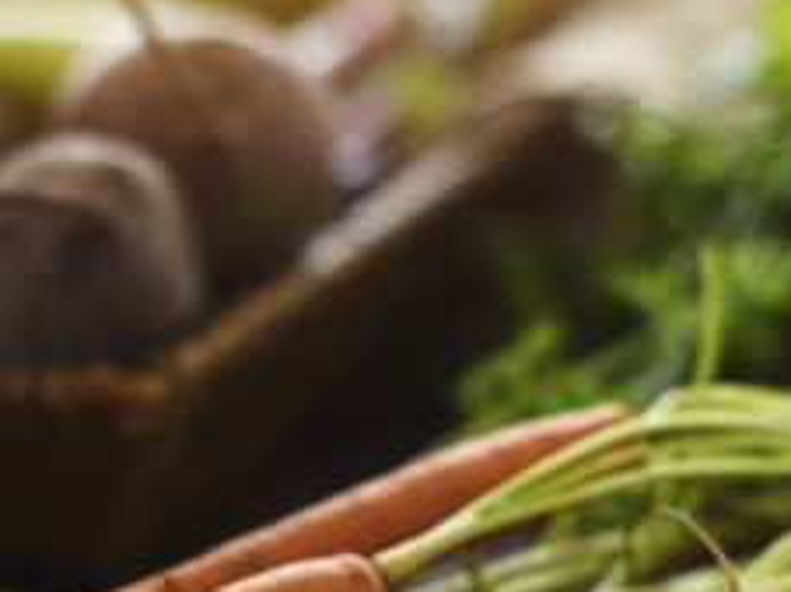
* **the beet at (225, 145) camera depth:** 26.3 inches
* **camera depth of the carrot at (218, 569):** 20.2 inches
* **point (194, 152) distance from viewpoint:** 26.3 inches
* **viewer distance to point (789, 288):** 25.2 inches
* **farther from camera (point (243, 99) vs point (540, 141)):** point (540, 141)
